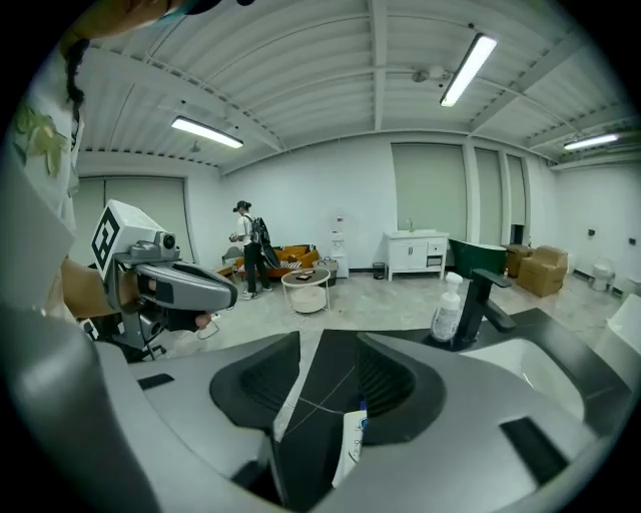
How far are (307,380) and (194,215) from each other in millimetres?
4204

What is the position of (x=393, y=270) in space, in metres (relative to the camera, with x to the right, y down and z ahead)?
(1.281, 0.204, 2.615)

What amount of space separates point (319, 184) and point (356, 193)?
30.34 inches

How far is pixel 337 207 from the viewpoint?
297.9 centimetres

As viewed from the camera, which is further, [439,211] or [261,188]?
[261,188]

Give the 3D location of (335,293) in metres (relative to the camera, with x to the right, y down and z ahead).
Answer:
(0.198, 0.566, 2.457)

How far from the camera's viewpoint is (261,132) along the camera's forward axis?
2.193 meters

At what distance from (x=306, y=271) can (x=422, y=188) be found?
2802 mm

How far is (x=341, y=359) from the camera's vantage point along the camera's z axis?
33.1cm

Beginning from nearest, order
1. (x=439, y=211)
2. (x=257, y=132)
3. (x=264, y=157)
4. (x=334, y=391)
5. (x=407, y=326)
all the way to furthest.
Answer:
(x=334, y=391) < (x=407, y=326) < (x=257, y=132) < (x=439, y=211) < (x=264, y=157)

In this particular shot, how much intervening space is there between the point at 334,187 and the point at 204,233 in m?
3.290

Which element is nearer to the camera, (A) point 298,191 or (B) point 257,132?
(B) point 257,132

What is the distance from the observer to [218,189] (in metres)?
3.442

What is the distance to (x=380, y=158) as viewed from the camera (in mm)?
2562

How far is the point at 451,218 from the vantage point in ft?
8.464

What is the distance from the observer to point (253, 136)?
7.116 ft

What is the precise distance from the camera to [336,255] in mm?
3004
